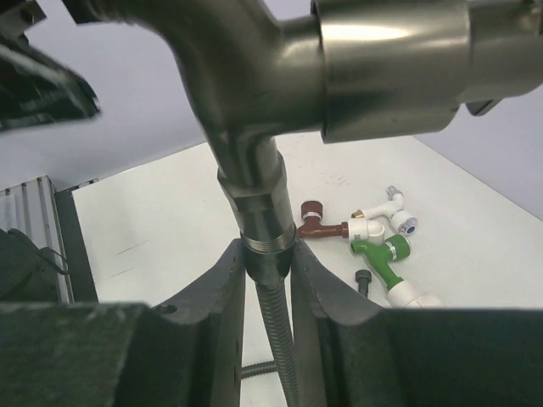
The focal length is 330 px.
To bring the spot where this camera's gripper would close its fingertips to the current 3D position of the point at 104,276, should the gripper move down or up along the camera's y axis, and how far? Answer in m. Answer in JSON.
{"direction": "down", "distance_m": 0.093}

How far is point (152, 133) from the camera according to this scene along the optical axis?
2.510 feet

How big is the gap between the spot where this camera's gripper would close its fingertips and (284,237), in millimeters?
28

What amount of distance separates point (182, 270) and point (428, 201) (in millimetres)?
453

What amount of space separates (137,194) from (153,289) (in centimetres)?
22.5

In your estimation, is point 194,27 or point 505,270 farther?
point 505,270

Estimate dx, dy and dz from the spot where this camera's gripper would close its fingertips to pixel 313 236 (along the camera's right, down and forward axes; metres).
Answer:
(0.069, 0.031, 0.397)

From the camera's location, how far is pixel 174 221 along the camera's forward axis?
1.963 ft

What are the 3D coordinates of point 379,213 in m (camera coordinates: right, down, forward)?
(0.185, 0.010, 0.570)

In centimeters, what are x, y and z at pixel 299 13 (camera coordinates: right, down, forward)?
(6.1, -44.6, 75.7)

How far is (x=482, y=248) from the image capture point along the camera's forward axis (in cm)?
53.2

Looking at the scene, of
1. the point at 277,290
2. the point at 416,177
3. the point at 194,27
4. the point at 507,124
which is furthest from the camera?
the point at 416,177

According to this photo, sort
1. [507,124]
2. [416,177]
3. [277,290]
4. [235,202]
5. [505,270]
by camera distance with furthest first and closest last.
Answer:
1. [416,177]
2. [507,124]
3. [505,270]
4. [277,290]
5. [235,202]

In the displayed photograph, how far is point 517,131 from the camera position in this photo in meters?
0.547

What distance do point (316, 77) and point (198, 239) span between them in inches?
20.59

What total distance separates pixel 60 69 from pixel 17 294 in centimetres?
47.1

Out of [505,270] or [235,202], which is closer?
[235,202]

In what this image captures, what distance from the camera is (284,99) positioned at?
7.3cm

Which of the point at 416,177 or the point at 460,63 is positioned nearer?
the point at 460,63

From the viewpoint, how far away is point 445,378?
3.0 cm

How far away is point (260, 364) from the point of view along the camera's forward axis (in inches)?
16.62

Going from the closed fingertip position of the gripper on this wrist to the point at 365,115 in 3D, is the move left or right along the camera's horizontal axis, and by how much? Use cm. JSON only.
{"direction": "right", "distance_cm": 2.2}

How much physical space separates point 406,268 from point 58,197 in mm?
669

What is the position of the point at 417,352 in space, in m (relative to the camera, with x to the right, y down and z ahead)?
(0.014, 0.014, 0.032)

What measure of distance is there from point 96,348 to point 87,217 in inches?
26.32

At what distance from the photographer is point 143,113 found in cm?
72.4

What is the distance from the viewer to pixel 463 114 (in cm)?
61.8
